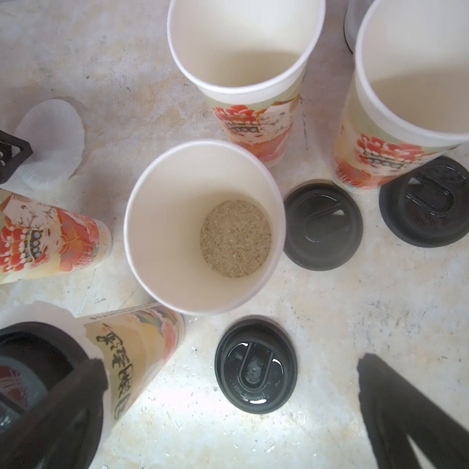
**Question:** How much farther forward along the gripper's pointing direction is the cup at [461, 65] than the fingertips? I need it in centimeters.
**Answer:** About 10.2 cm along the axis.

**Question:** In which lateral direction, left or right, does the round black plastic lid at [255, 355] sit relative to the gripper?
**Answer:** Right, I think.

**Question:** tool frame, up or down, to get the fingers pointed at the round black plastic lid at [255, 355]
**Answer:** Move down.

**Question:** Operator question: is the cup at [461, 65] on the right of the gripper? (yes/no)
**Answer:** yes

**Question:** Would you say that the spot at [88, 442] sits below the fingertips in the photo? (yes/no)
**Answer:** Yes.

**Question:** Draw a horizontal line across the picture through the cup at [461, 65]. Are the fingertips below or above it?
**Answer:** The fingertips appear below the cup at [461, 65] in the picture.

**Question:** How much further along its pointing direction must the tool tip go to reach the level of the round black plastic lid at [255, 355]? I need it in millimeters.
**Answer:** About 131 mm along the axis.

